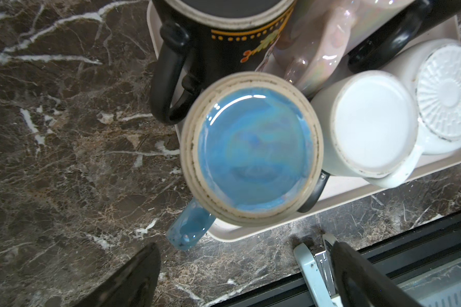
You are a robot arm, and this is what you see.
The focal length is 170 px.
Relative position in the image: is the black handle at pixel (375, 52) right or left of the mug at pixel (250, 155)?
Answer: Right
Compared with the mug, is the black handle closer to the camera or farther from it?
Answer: Farther
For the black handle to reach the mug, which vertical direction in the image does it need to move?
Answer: Down
